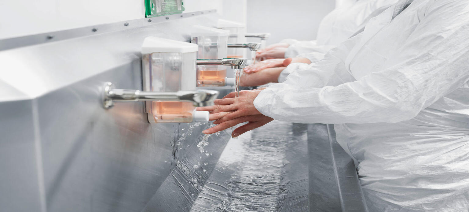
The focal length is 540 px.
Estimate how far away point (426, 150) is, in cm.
131.1
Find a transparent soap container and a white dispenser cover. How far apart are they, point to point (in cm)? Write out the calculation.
Transparent soap container: at (170, 78), depth ≈ 119.4 cm
White dispenser cover: at (167, 46), depth ≈ 116.2 cm
Gap in the image plane ≈ 6.8 cm
Depth gap = 119.4 - 116.2 = 3.2 cm
Straight-line distance = √(gap in the image plane² + depth gap²) = √(6.8² + 3.2²) = 7.5 cm
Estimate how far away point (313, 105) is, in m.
1.333
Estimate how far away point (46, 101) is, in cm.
88.2
